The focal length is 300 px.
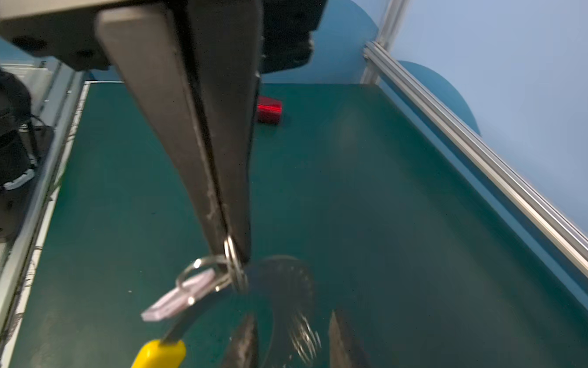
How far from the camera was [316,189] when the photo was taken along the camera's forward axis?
0.501 meters

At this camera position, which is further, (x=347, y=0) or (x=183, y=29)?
(x=347, y=0)

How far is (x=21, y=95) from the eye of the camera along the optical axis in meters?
0.331

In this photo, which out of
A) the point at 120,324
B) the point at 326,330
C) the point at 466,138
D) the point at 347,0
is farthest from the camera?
the point at 347,0

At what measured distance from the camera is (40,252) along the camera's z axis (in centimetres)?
34.3

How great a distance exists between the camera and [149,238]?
0.382 metres

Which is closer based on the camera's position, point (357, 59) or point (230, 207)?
point (230, 207)

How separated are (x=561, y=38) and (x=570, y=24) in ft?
0.067

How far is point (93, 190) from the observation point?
409 mm

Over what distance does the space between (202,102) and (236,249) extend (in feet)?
0.157

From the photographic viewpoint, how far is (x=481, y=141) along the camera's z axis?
21.35 inches

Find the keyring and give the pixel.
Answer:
(188, 296)

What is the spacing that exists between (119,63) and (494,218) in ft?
2.060

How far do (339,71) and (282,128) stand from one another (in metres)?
0.324

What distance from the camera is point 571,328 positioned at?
42.9 centimetres

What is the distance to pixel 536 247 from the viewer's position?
514 mm

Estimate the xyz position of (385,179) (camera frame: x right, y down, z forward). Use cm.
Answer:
(17.0, -1.2, 55.6)

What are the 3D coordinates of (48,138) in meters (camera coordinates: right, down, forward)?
(-0.373, -0.066, 0.437)
